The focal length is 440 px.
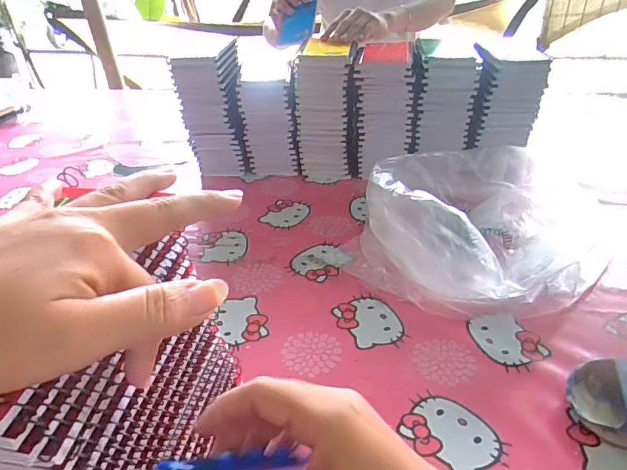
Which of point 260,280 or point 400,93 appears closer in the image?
point 260,280

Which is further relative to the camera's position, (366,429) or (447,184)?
(447,184)

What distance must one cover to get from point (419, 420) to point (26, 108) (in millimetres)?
1261

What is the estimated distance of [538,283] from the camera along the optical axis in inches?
19.86

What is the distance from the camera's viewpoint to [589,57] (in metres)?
1.73

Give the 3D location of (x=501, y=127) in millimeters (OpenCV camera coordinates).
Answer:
(318, -181, 740)

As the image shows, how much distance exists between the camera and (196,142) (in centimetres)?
82.2

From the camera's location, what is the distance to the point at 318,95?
29.65 inches

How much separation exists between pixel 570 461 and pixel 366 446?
30.3 cm

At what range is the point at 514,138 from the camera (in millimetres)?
749

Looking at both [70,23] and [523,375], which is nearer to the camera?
[523,375]

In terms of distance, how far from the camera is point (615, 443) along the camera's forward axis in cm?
39.8

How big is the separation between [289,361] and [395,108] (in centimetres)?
46.1

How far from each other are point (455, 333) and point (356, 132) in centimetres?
40.0

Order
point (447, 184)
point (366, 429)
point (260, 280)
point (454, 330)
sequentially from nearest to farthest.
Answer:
1. point (366, 429)
2. point (454, 330)
3. point (260, 280)
4. point (447, 184)

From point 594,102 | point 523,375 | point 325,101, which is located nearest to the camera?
point 523,375

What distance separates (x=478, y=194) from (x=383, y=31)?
1.316 ft

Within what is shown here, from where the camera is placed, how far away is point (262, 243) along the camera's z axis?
2.223ft

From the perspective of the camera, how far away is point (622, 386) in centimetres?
40.8

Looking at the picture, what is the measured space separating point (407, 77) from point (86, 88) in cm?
175.2

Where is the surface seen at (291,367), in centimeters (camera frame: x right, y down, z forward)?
(-2.5, 14.7, 48.8)

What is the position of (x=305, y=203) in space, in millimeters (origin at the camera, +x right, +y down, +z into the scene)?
(-13, -56, 774)

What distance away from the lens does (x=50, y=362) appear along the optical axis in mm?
139
